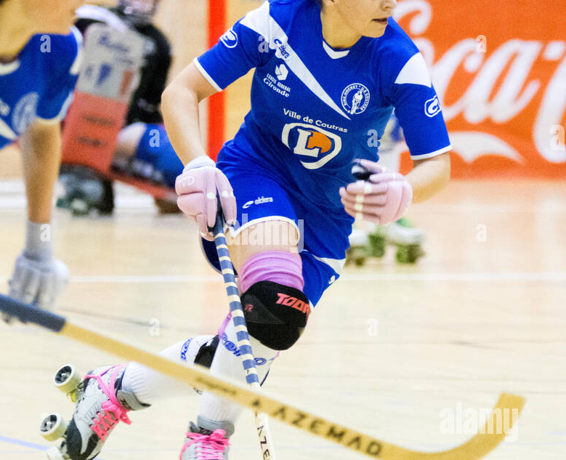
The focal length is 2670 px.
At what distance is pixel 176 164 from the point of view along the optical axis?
757 inches

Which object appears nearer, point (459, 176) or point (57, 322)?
point (57, 322)

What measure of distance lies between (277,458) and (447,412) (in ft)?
4.08

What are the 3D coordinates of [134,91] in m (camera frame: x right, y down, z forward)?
(-1.08, -1.00, 19.35)

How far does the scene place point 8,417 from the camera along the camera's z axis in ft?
27.0

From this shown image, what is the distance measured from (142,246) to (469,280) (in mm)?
3041

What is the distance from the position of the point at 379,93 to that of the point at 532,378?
3239 mm

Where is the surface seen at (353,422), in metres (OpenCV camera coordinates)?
(0.22, 0.60, 8.33)

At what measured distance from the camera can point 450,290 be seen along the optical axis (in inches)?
546

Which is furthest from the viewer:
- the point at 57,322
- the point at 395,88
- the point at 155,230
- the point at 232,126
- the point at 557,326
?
the point at 232,126

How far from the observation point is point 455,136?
24.1 meters

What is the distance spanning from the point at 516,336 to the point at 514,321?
28.8 inches

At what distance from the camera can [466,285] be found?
14.2 metres

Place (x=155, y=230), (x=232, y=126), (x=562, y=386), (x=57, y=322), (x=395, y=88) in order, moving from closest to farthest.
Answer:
(x=57, y=322)
(x=395, y=88)
(x=562, y=386)
(x=155, y=230)
(x=232, y=126)

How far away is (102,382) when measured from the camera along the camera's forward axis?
6.84m

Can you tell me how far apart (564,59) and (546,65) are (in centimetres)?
17

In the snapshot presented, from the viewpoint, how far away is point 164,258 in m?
15.9

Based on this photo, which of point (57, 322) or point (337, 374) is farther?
point (337, 374)

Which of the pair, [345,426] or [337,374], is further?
[337,374]

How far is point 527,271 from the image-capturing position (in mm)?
15250

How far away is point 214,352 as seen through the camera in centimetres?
676

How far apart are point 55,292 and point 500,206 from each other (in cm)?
1634

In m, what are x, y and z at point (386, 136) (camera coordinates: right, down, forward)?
(0.58, -0.52, 14.89)
